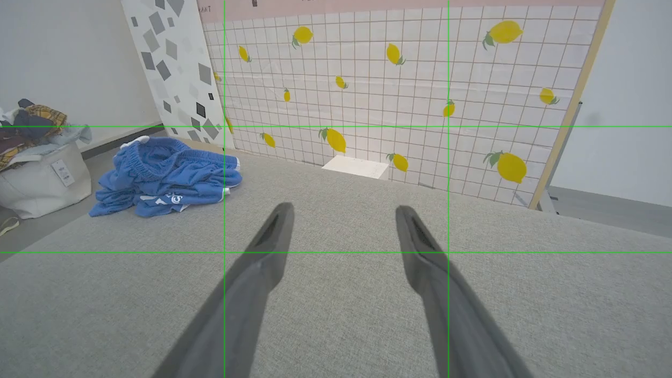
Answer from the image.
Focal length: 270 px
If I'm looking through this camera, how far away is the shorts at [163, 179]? 354 mm.
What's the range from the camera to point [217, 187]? 385 mm.
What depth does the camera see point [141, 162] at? 323 mm.
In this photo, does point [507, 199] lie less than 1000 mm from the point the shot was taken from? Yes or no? Yes.
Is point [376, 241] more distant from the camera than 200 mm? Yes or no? Yes.
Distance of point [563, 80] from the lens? 627 mm.
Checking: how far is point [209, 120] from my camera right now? 1304 mm.
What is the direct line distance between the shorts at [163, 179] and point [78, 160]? 1270 mm.
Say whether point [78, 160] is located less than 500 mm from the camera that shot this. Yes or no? No.
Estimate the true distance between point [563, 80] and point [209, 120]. 1358 mm.
